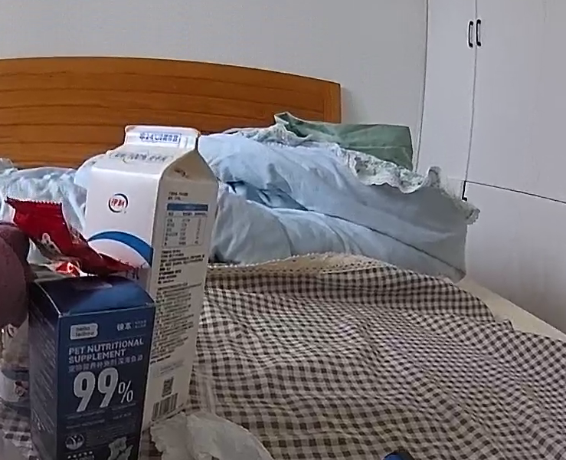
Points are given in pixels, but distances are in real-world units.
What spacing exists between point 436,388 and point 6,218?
2.239ft

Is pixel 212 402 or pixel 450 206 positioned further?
pixel 450 206

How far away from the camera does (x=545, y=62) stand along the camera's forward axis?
1361 mm

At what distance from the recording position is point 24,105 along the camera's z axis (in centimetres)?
168.7

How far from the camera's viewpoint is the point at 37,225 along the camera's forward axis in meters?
0.246

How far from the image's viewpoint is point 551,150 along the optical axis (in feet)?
4.436

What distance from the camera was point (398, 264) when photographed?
796mm

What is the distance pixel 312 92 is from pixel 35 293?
1.907 metres

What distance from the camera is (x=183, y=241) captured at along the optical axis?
324mm

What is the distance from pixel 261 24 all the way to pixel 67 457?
2026 millimetres

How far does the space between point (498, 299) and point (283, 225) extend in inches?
19.83

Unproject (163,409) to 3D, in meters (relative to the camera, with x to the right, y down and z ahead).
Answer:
(-0.091, 0.138, 0.338)

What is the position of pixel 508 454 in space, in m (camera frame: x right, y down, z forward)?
(0.215, 0.185, 0.358)

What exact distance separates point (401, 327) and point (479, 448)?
0.310 metres

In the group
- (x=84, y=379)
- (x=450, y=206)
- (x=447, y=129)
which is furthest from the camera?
(x=447, y=129)

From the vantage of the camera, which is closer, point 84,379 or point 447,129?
point 84,379

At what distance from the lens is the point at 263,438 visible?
33.9 cm

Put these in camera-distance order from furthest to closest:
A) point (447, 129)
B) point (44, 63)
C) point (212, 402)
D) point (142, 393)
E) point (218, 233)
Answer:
point (447, 129) > point (44, 63) > point (218, 233) > point (212, 402) > point (142, 393)

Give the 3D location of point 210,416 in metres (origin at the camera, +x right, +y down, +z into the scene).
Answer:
(-0.052, 0.139, 0.331)

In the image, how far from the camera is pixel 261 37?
6.473 feet

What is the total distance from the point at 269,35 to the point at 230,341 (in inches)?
69.33

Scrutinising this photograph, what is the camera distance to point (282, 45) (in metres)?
1.997

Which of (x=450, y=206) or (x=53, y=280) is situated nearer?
(x=53, y=280)
